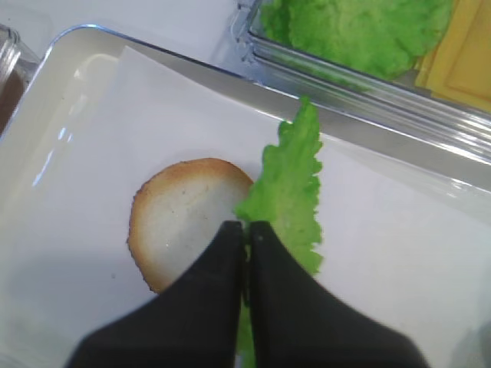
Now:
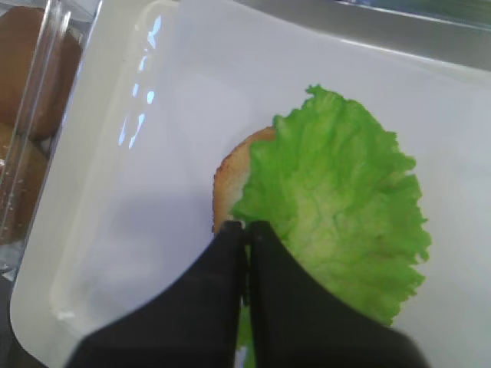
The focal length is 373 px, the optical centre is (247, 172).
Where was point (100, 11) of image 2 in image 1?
[48, 57]
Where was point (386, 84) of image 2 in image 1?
[269, 139]
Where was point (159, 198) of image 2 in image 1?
[81, 216]
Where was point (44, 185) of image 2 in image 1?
out of view
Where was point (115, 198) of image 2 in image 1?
[38, 214]
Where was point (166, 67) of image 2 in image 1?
[101, 107]
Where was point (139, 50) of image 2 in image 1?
[77, 91]
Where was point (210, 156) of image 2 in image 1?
[132, 182]
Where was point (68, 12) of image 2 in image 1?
[18, 52]
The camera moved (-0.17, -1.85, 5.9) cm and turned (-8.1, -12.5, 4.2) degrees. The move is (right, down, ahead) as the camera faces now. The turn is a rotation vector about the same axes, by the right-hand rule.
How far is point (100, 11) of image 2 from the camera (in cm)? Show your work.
Match in image 1: (48, 57)
Lens distortion: small
With the camera's turn undone = (48, 57) rotated by (8.1, 12.5, -4.2) degrees = (127, 21)
Parallax in x = 127 - 100 = 27 px
Pixels from centre = 127 - 247 = -120 px
Depth = (focal length · move right - pixels from centre · move ahead) / parallax = (373 · (-0.17) - (-120) · 5.9) / 27 = (-63.41 - (-708)) / 27 = 644.59 / 27 = 23.9 cm
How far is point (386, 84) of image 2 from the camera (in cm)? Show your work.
Match in image 1: (269, 139)
Lens distortion: small
With the camera's turn undone = (269, 139) rotated by (8.1, 12.5, -4.2) degrees = (350, 78)
Parallax in x = 350 - 386 = -36 px
Pixels from centre = 350 - 247 = 103 px
Depth = (focal length · move right - pixels from centre · move ahead) / parallax = (373 · (-0.17) - 103 · 5.9) / (-36) = (-63.41 - 607.7) / (-36) = -671.11 / (-36) = 18.6 cm
